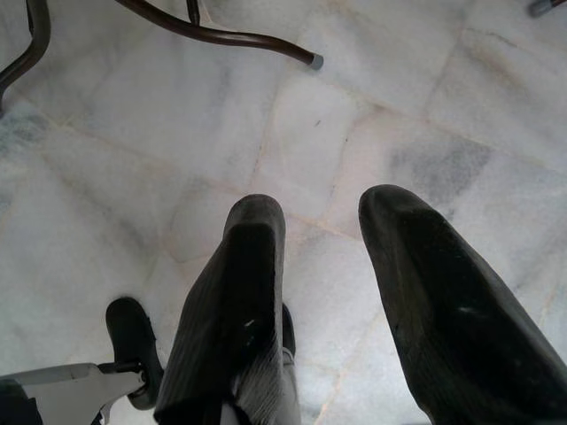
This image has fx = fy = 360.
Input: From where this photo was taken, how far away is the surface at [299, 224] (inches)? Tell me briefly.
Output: That's 25.7 in.
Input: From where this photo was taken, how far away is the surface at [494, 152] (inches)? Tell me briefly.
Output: That's 26.1 in.
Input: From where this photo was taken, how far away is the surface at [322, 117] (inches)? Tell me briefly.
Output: That's 26.4 in.
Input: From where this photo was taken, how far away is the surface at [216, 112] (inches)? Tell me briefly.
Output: That's 26.7 in.
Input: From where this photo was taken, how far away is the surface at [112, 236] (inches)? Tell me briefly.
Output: That's 25.9 in.
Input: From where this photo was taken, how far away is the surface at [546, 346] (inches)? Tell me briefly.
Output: That's 2.3 in.
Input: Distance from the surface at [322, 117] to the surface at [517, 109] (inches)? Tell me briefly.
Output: 14.4 in or so.
